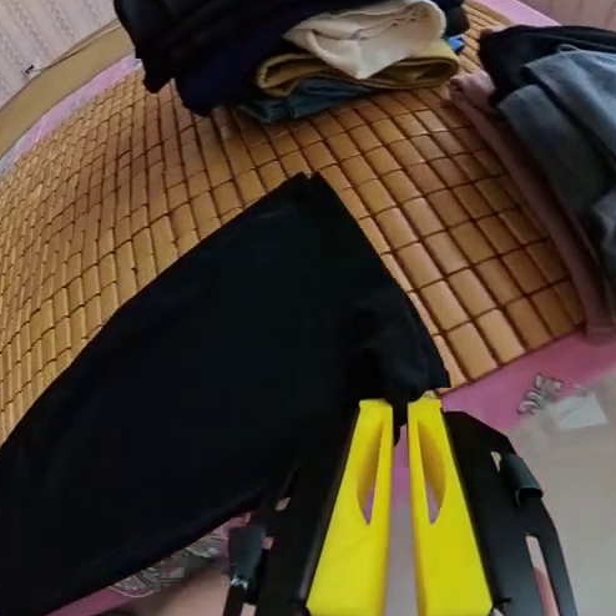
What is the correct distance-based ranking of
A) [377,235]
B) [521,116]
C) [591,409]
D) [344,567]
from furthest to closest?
1. [591,409]
2. [377,235]
3. [521,116]
4. [344,567]

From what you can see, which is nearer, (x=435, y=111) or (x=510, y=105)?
(x=510, y=105)

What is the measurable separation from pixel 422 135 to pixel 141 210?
324 mm

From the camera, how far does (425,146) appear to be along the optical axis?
0.344m

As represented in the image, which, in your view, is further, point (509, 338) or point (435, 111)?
point (435, 111)

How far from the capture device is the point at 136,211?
414 mm

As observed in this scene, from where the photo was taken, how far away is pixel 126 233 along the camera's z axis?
0.400 m

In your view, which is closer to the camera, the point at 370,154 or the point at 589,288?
the point at 589,288

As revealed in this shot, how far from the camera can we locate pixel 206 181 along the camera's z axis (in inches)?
15.60

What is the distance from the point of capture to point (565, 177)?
0.207 metres

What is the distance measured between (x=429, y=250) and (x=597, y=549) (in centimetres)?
86.6

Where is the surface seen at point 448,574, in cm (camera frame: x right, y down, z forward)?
(2.4, 4.9, 4.9)

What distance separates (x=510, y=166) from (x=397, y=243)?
14.6 centimetres

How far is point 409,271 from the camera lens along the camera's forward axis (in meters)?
0.282

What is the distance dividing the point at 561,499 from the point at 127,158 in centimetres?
108.6

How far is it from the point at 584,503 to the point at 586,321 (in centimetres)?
70.4

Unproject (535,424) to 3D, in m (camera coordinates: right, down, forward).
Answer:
(0.540, 0.261, 0.685)

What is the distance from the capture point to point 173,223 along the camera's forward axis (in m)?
0.379

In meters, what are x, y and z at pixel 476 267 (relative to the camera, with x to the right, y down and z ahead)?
(0.135, -0.038, 0.268)

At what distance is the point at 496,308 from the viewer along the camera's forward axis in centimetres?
24.8

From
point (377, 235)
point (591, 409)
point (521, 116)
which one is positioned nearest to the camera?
point (521, 116)

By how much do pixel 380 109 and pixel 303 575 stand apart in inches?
17.58

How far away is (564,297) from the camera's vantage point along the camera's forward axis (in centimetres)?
23.7
